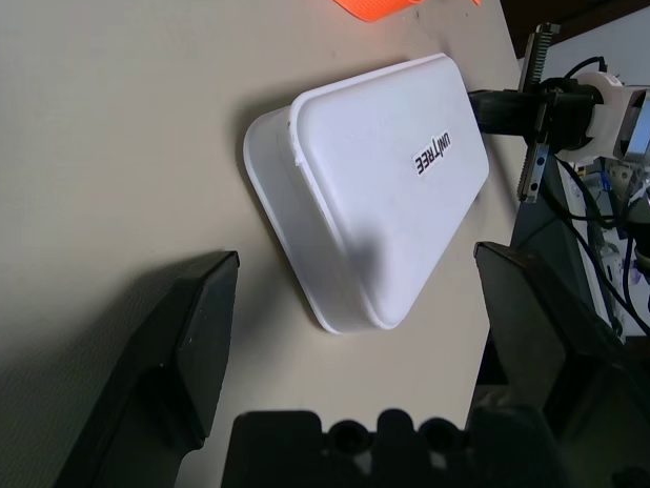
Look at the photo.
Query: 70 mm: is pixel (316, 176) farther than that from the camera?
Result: yes
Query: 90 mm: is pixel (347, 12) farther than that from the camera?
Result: yes
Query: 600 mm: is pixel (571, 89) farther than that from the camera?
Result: no
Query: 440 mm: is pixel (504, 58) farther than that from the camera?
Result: yes
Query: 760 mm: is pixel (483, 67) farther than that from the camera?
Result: no
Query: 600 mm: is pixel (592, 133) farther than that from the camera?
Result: no
